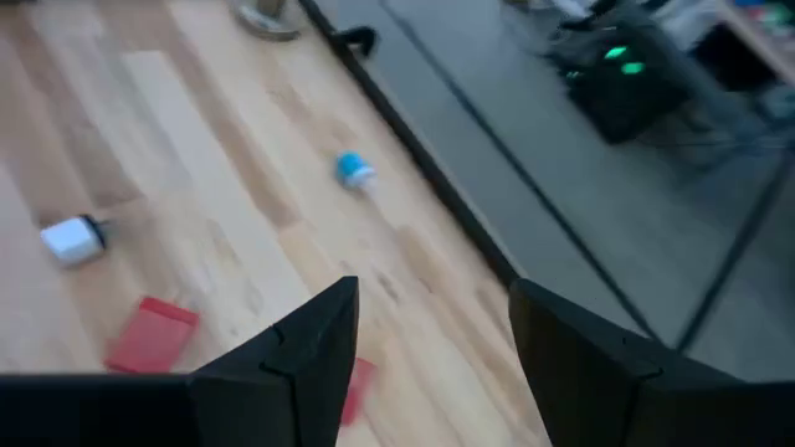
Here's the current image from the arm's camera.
If the camera had to face the white charger squarely, which way would it rotate, left or right? -> Left.
The white charger lands on which side, right or left, if the image is flipped top-to-bottom? -> Left.
